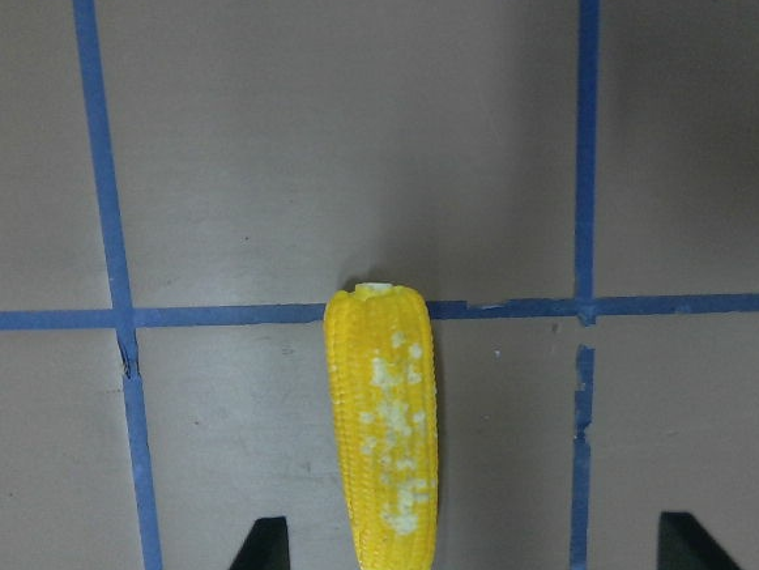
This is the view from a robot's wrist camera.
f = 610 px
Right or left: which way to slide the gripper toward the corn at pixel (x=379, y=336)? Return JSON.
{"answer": "left"}
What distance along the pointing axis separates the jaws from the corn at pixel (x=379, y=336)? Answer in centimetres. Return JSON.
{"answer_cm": 11.2}
